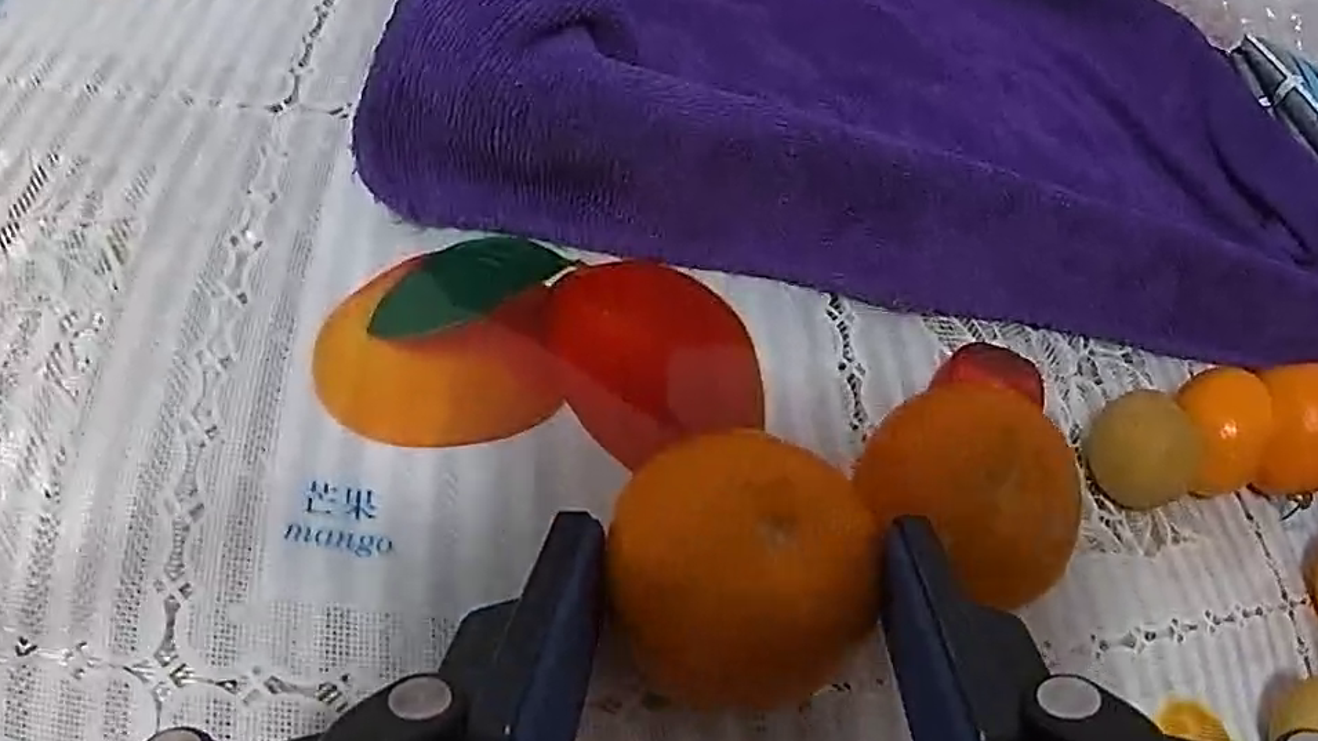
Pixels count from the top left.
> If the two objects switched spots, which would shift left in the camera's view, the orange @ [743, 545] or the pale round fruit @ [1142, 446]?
the pale round fruit
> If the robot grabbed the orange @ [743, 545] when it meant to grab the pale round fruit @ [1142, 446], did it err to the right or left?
left
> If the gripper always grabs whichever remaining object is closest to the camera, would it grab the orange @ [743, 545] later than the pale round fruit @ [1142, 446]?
no
